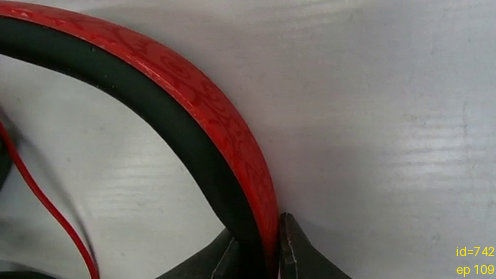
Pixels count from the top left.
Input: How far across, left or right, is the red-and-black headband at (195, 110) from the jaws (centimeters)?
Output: 1.8 cm left.
